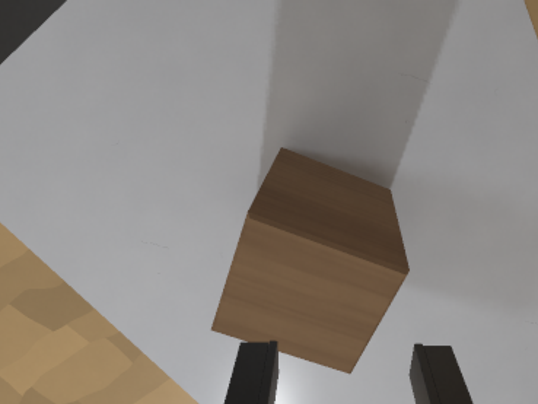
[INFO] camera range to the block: 15.7 centimeters
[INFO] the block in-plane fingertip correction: left by 1.0 centimeters; up by 0.3 centimeters
